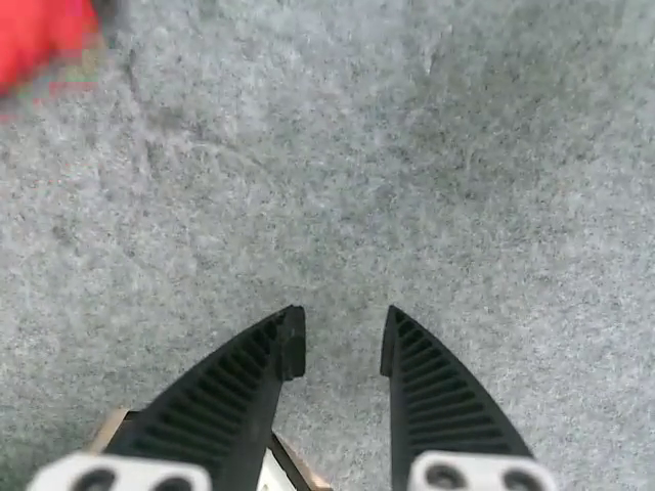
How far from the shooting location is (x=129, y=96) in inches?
7.72

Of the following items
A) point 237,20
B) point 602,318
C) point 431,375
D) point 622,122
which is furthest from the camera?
point 602,318

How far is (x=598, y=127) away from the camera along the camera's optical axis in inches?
8.46

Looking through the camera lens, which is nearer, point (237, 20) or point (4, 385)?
point (237, 20)

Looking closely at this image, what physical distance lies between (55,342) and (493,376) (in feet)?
0.73

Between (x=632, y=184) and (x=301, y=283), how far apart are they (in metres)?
0.17

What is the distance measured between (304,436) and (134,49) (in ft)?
0.66

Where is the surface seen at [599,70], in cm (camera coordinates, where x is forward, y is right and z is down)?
(20.8, 11.7, -7.9)

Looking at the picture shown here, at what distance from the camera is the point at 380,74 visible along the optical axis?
0.659ft

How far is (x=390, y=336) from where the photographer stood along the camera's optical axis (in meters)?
0.13

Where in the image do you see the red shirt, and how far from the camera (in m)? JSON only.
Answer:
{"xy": [41, 35], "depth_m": 0.181}

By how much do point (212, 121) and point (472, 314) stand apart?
15.6 centimetres

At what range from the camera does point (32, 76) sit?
0.19 meters

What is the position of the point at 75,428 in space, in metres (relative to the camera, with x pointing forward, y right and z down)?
(0.236, -0.134, 0.093)

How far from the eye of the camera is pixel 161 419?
0.09 m

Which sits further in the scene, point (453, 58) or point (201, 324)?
point (201, 324)

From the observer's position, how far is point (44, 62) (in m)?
0.19

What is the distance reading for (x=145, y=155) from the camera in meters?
0.20
